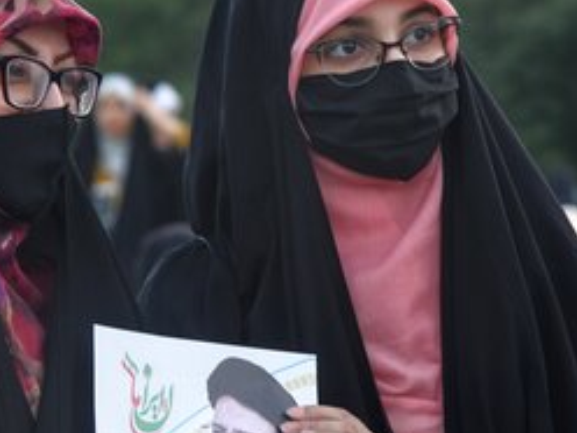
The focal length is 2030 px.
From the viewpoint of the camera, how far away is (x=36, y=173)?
7.92ft

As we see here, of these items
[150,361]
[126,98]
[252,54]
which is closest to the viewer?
[150,361]

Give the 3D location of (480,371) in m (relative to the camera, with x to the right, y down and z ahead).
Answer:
(0.25, 0.20, 2.62)

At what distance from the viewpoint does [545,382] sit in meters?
2.64

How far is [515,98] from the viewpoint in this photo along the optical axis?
42506mm

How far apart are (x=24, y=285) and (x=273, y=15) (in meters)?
0.59

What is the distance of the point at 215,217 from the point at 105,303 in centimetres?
40

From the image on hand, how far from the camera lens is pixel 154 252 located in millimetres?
6386

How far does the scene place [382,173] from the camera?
8.89 ft

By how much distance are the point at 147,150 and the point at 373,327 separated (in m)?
6.40

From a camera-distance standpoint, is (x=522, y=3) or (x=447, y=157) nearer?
(x=447, y=157)

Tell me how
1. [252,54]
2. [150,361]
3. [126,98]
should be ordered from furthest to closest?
[126,98] > [252,54] > [150,361]

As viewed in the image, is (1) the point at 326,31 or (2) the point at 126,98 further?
(2) the point at 126,98

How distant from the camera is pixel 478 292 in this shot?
2.66 metres

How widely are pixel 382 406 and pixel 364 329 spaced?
112 millimetres

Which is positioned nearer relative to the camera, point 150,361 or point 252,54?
point 150,361

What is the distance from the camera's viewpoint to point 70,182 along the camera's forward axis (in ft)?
8.28

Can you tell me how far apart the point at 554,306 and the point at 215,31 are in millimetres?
657

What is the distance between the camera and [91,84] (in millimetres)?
2513

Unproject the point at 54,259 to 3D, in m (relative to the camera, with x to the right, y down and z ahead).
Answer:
(-0.29, 0.05, 2.52)

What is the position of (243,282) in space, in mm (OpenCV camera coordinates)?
(-62, 90, 2755)

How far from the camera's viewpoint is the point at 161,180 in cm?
889

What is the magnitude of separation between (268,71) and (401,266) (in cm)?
34
